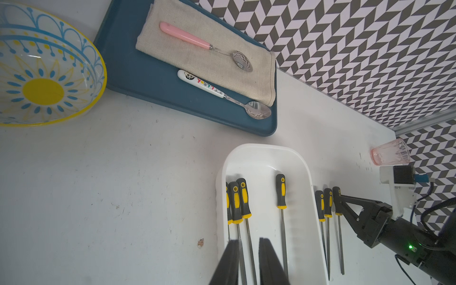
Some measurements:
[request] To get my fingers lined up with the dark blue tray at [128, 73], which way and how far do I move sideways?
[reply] Left: 17.5 cm
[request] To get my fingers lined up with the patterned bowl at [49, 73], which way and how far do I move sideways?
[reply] Left: 24.4 cm
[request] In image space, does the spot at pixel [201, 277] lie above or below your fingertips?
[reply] Below
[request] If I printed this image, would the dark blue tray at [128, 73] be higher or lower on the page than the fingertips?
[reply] Higher
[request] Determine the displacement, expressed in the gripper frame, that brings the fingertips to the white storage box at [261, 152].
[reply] Right: 4.4 cm, down: 4.9 cm and forward: 19.8 cm
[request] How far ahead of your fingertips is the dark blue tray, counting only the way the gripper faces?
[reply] 21.7 cm
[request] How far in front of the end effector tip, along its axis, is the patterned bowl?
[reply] 16.5 cm
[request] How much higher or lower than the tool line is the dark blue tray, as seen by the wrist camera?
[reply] Up: 7.5 cm
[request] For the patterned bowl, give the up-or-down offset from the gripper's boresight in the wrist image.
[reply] Up: 7.8 cm
